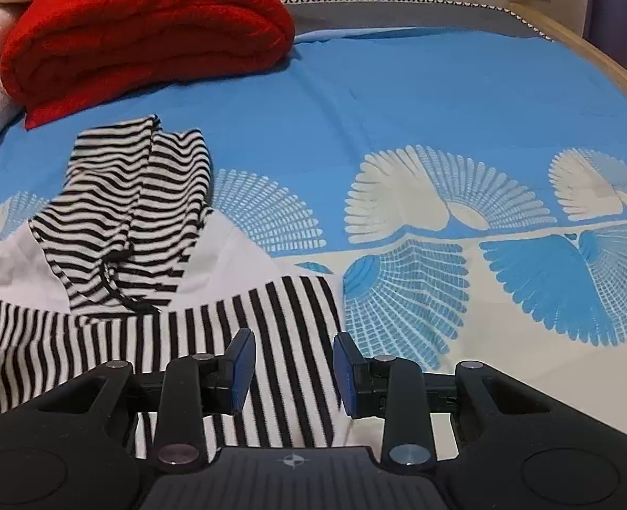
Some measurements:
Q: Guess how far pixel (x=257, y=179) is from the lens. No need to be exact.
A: The depth is 19 in.
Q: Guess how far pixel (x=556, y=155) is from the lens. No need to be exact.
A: The depth is 20 in.
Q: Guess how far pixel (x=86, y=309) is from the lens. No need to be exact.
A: The depth is 14 in.
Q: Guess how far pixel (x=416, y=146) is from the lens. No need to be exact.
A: The depth is 20 in.
